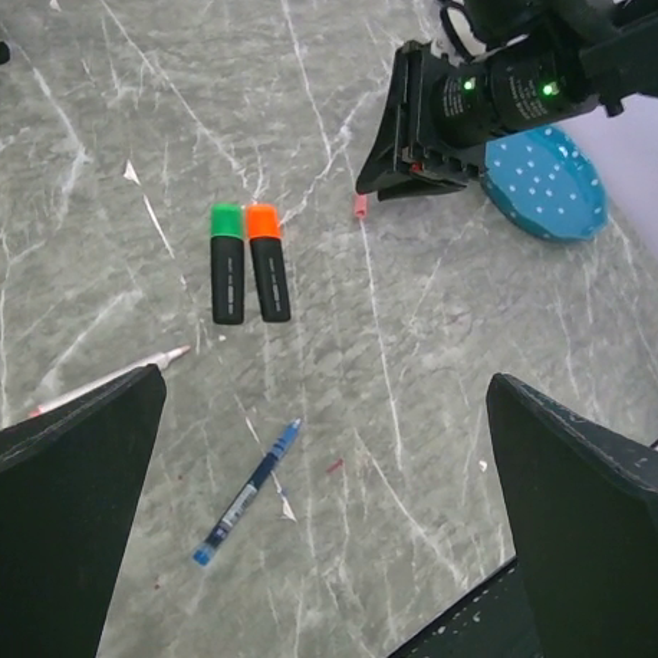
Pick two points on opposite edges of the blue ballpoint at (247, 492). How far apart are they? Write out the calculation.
True span ≈ 12.0 cm
Opposite edges: (197, 563), (301, 419)
Apparent span = √((301 - 197)² + (563 - 419)²) = 178 px
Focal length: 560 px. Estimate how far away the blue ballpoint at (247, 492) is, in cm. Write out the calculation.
Distance from the camera = focal length × true span / apparent span = 560 × 12.0 / 178 = 37.8 cm
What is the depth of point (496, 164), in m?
0.666
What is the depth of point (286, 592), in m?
0.373
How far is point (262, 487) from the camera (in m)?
0.396
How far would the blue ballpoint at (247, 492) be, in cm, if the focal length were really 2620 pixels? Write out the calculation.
Distance from the camera = focal length × true span / apparent span = 2620 × 12.0 / 178 = 176.6 cm
